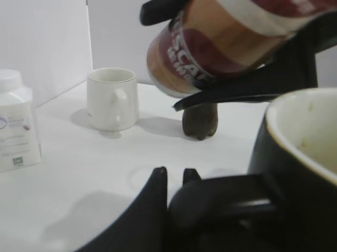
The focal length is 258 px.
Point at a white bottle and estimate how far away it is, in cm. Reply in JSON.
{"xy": [13, 128], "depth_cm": 31.2}
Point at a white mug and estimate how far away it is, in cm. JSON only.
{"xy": [111, 98], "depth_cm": 40.8}
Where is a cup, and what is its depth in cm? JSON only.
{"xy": [300, 179], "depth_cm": 6.7}
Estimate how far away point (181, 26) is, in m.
0.149
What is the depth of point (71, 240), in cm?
25.0
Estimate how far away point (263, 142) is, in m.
0.085
